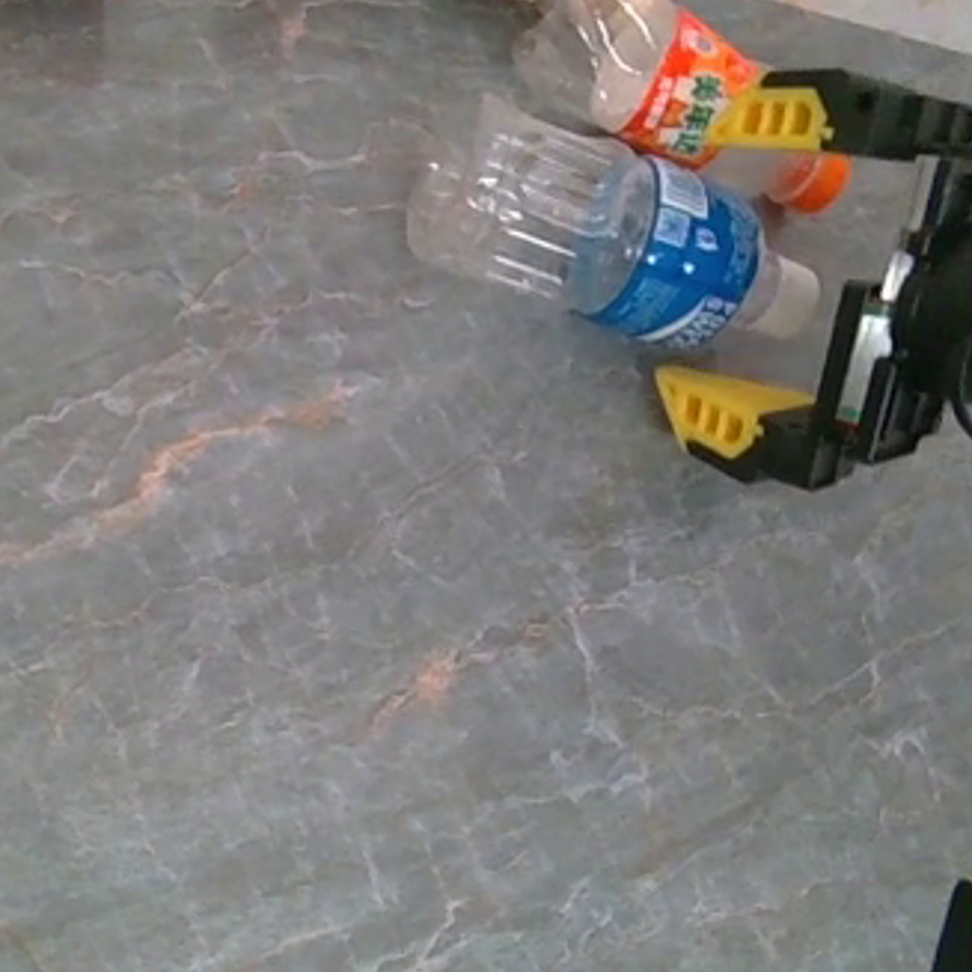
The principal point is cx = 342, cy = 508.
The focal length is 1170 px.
<question>Could you estimate the x, y, z coordinates of the blue-labelled bottle relative to the camera? I'd like them in centimeters, and the axes are x forward, y left, z up.</question>
<answer>(40.2, -6.3, 10.4)</answer>
